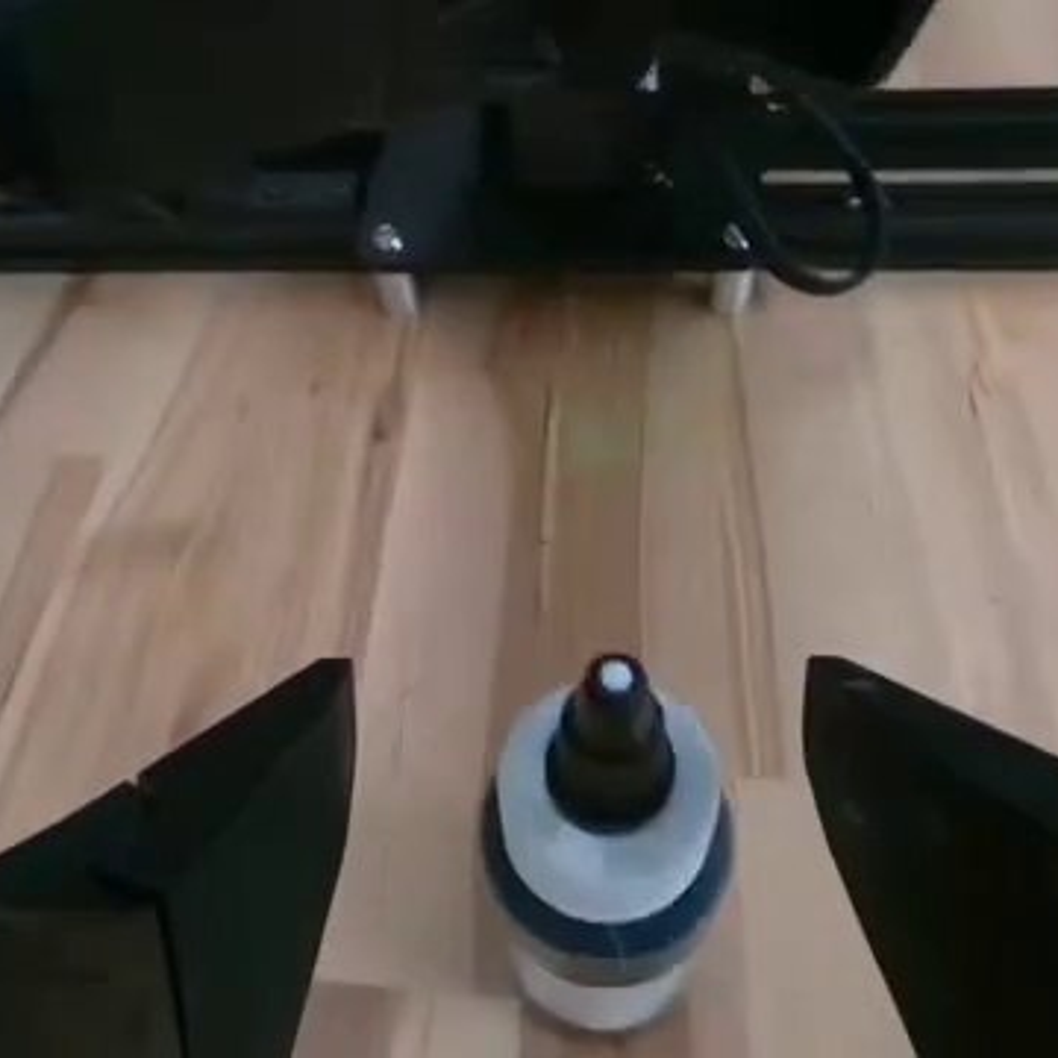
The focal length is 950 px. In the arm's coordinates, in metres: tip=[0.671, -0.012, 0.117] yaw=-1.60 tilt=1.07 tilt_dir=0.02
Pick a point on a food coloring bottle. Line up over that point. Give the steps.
Food coloring bottle: at (606, 853)
Spot straight below the gripper: (592, 694)
Gap right in the picture ≈ 0.000 m
Gap up in the picture ≈ -0.013 m
Picture right, in the arm's axes = (cos(yaw), sin(yaw)) = (cos(-1.60), sin(-1.60)) = (-0.029, -1.000)
Picture up, in the arm's axes = (-sin(yaw), cos(yaw)) = (1.000, -0.029)
Move = gap right × picture right + gap up × picture up = 0.000 × (-0.029, -1.000) + (-0.013) × (1.000, -0.029) = (-0.013, 0.000) m
Goal = tip + move = (0.671, -0.012) + (-0.013, 0.000) = (0.658, -0.012) m
Length of the move = √((-0.013)² + 0.000²) = 0.013 m
Lined up already (within 0.02 m)? 0.013 < 0.02, so yes
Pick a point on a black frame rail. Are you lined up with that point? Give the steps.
Black frame rail: at (1015, 177)
Spot straight below the gripper: (592, 694)
Gap right in the picture ≈ 0.159 m
Gap up in the picture ≈ 0.248 m
Picture right, in the arm's axes = (cos(yaw), sin(yaw)) = (cos(-1.60), sin(-1.60)) = (-0.029, -1.000)
Picture up, in the arm's axes = (-sin(yaw), cos(yaw)) = (1.000, -0.029)
Move = gap right × picture right + gap up × picture up = 0.159 × (-0.029, -1.000) + 0.248 × (1.000, -0.029) = (0.243, -0.166) m
Goal = tip + move = (0.671, -0.012) + (0.243, -0.166) = (0.914, -0.178) m
Length of the move = √(0.243² + (-0.166)²) = 0.294 m
Lined up (within 0.02 m)? 0.294 ≥ 0.02, so no
